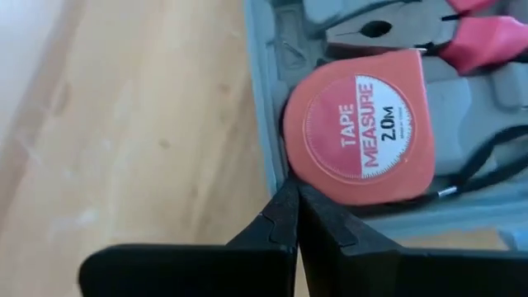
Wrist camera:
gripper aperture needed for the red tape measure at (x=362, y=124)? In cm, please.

Around 5.4 centimetres, I'd say.

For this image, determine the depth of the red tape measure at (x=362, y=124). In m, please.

I'd estimate 0.099 metres.

